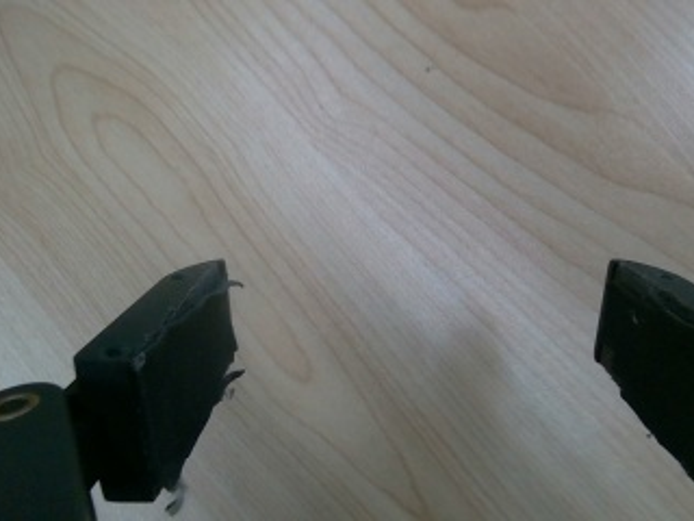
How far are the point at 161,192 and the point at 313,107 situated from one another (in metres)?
0.05

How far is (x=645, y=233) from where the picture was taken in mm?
141

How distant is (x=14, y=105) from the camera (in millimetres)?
150

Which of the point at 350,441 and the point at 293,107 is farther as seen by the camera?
the point at 293,107

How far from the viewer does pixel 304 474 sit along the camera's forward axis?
0.13 meters

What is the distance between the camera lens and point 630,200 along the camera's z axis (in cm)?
14.4

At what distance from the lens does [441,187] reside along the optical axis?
145mm

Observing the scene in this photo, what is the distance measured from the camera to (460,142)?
148mm

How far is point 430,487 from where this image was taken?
126mm

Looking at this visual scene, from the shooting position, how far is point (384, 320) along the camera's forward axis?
0.14m

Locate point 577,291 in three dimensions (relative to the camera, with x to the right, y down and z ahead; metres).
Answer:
(0.070, 0.009, 0.137)

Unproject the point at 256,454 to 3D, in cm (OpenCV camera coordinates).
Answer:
(-2.4, 5.2, 12.8)

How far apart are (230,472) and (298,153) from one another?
9.3 centimetres

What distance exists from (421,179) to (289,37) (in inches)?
2.53

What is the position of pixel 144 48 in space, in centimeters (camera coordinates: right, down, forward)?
(-6.5, -6.8, 15.4)

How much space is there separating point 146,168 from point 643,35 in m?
0.17

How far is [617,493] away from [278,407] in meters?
0.10

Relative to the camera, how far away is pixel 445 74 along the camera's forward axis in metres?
0.15

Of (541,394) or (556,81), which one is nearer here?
(541,394)

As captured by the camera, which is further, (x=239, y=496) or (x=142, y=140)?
(x=142, y=140)

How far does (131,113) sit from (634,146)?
0.16 m
